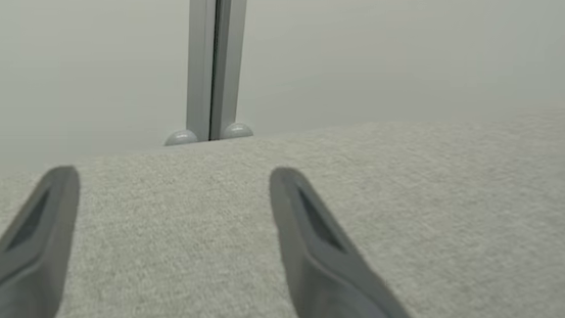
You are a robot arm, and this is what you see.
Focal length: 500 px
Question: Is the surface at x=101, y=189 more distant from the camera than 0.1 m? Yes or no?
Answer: yes

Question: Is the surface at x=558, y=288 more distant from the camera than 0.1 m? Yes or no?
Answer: yes

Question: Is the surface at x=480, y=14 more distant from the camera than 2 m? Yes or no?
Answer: no

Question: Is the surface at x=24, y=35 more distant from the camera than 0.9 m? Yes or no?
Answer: no

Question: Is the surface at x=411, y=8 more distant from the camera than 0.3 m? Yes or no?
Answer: yes

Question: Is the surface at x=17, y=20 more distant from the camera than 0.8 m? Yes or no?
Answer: no

